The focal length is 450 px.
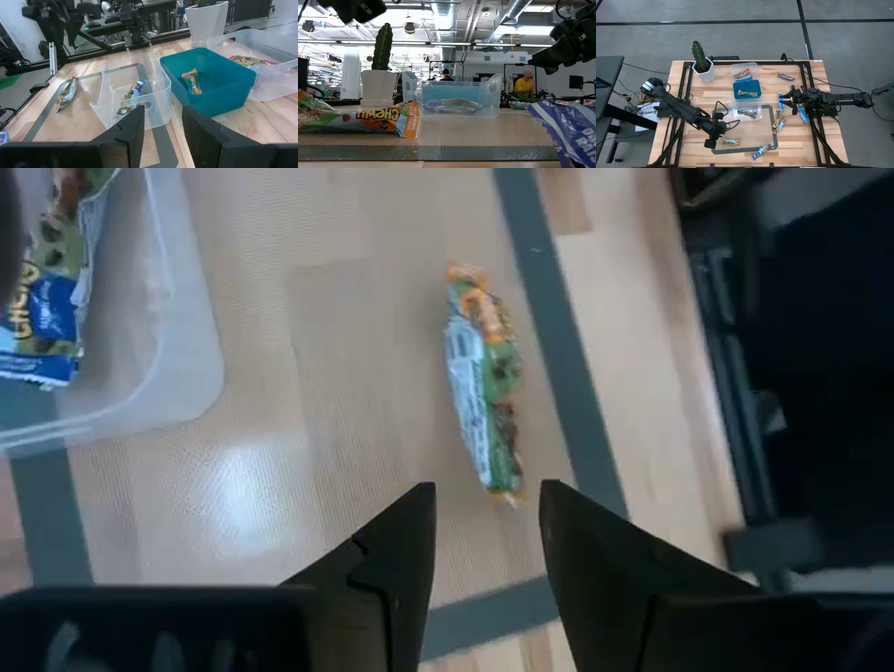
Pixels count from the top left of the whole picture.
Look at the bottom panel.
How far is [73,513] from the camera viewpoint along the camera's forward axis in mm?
223

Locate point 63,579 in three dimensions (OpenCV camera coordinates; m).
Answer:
(-0.189, 0.076, 0.219)

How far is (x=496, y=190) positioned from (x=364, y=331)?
0.389 feet

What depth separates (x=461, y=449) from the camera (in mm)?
262

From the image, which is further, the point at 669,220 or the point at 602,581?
the point at 669,220

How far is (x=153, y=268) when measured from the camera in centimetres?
23.5

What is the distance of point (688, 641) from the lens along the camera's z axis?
0.051 meters

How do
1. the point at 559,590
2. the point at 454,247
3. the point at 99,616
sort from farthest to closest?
1. the point at 454,247
2. the point at 559,590
3. the point at 99,616

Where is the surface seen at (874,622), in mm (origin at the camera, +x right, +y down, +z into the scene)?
(33, 15, 35)

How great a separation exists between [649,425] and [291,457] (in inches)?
8.42

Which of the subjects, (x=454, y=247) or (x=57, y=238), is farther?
(x=454, y=247)

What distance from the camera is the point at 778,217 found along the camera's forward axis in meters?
0.284

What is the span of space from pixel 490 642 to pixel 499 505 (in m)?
0.079

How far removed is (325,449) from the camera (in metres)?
0.249

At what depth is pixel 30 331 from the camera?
201 millimetres

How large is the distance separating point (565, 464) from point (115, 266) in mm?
267

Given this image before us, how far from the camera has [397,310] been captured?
0.260 m
